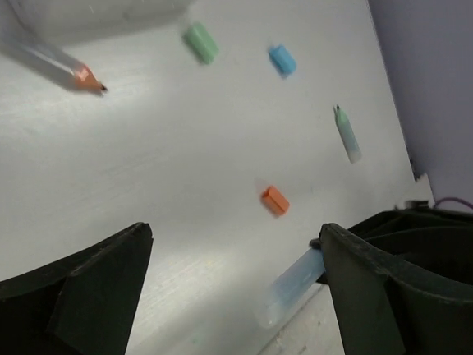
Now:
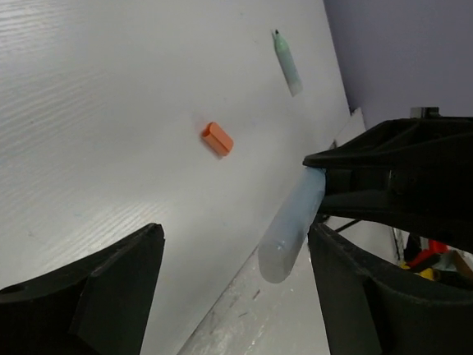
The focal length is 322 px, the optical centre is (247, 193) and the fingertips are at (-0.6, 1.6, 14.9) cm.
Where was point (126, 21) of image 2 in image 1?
[206, 105]
